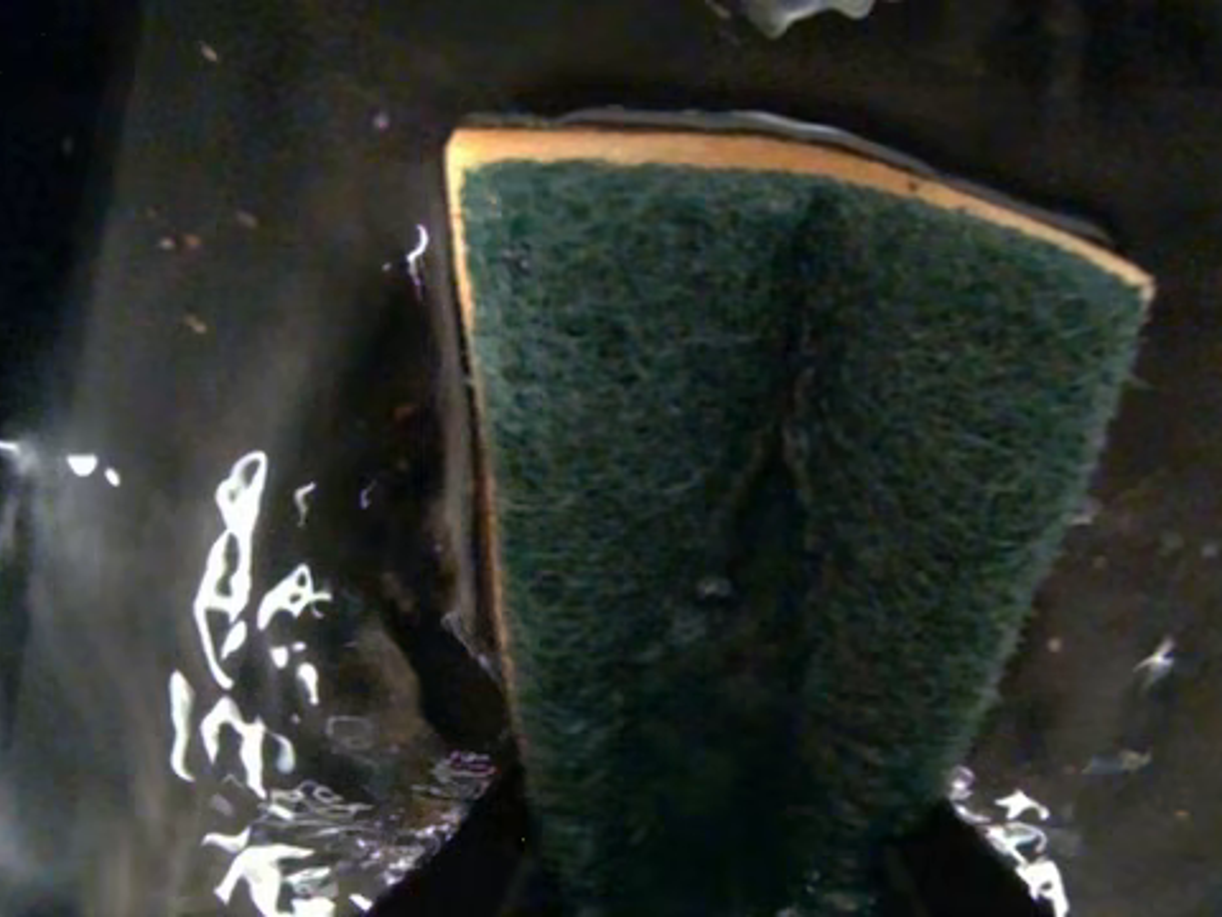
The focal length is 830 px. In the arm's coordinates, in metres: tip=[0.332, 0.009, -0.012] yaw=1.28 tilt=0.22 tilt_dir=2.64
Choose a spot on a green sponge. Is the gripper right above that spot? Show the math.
Green sponge: at (782, 513)
Where the gripper would land: (708, 763)
Offset right in the image ≈ 0.005 m
Offset up in the image ≈ 0.034 m
Image right, in the arm's axes = (cos(yaw), sin(yaw)) = (cos(1.28), sin(1.28)) = (0.287, 0.958)
Image up, in the arm's axes = (-sin(yaw), cos(yaw)) = (-0.958, 0.287)
Move = offset right × image right + offset up × image up = 0.005 × (0.287, 0.958) + 0.034 × (-0.958, 0.287) = (-0.031, 0.015) m
Goal = tip + move = (0.332, 0.009) + (-0.031, 0.015) = (0.301, 0.024) m
Length of the move = √((-0.031)² + 0.015²) = 0.034 m
Lined up (within 0.02 m)? 0.034 ≥ 0.02, so no
